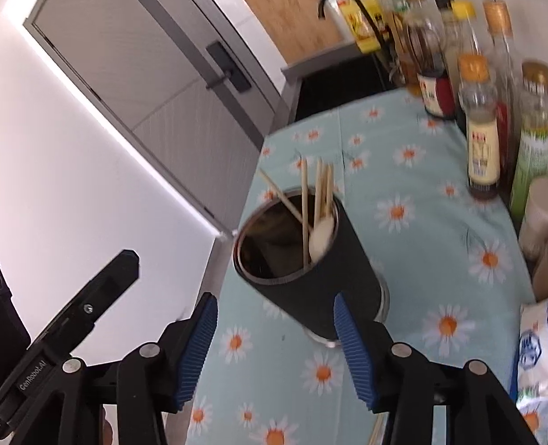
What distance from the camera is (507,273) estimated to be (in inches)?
9.02

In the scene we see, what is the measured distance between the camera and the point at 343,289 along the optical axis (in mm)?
227

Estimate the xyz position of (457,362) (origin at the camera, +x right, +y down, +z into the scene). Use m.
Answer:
(0.193, 0.144, 0.211)

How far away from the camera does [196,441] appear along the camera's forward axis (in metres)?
0.293

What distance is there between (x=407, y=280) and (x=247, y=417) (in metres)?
0.271

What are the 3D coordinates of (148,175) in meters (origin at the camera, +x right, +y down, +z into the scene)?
(-0.800, -0.302, 1.605)

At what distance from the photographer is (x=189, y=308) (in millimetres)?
1692

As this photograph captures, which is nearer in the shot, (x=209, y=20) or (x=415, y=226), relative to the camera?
(x=415, y=226)

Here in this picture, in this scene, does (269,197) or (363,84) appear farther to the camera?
(363,84)

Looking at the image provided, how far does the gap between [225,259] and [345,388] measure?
1784 mm

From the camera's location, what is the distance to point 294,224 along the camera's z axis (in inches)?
11.06

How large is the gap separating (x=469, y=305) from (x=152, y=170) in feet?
5.725

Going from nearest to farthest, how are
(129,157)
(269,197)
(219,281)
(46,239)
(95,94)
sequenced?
(269,197)
(46,239)
(95,94)
(129,157)
(219,281)

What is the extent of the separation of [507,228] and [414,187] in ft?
0.535

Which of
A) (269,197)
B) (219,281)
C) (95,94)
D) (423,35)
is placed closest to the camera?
(423,35)

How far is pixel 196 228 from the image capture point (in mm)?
1894

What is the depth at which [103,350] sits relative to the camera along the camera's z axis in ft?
3.649

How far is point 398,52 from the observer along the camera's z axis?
1.544 ft

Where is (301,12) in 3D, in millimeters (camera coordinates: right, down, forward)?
(103, -796, 812)

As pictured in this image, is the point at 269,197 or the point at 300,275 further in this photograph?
the point at 269,197

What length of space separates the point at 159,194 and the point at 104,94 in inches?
29.27

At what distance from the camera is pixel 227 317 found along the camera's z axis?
42.0 centimetres

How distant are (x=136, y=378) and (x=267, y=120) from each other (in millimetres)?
1323
